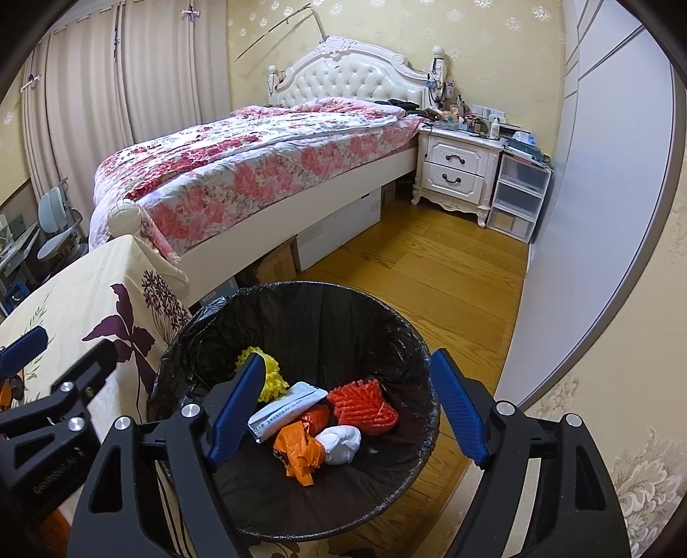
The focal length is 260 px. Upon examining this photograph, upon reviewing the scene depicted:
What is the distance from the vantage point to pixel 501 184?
52.01 inches

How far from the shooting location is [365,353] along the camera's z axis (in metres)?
0.297

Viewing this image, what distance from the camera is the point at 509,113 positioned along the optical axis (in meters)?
1.270

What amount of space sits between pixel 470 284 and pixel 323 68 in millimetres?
2195

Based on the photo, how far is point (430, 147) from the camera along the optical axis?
141.2 cm

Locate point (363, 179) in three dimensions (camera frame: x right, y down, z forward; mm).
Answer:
(77, -526, 1196)

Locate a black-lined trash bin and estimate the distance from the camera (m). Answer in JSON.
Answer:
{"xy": [300, 300], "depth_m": 0.304}

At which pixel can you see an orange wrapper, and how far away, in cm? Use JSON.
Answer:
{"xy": [300, 450], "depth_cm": 21.0}

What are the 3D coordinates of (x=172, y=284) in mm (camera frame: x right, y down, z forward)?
(-338, -9, 433)

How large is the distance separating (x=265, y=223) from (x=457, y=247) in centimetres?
102.0

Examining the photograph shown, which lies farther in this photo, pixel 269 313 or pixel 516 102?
pixel 516 102

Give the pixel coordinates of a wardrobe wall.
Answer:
(601, 214)

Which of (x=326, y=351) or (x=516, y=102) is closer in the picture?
(x=326, y=351)

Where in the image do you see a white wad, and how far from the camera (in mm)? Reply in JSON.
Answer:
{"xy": [341, 442], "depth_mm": 227}

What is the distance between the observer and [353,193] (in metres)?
1.191

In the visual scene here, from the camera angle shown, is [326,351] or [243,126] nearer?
[326,351]

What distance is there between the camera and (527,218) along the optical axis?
1.313 m

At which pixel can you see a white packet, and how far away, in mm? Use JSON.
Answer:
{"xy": [287, 409], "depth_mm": 244}

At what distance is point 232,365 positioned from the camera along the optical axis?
289 mm

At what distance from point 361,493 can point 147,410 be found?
0.658 feet

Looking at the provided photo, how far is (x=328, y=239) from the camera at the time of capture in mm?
1244

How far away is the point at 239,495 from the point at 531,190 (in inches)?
69.30
